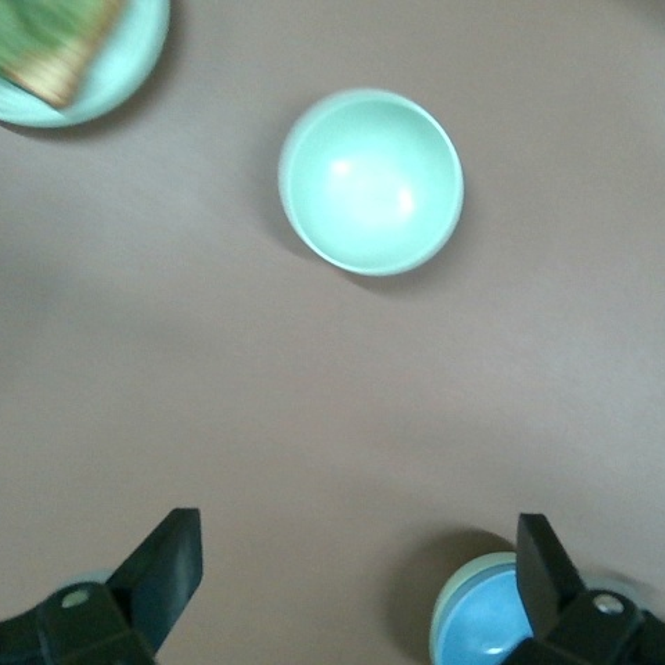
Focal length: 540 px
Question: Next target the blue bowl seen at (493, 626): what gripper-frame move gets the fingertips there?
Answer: Right by 100 mm, down by 224 mm, forward by 298 mm

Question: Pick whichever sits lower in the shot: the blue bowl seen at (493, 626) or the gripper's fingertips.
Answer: The blue bowl seen at (493, 626)

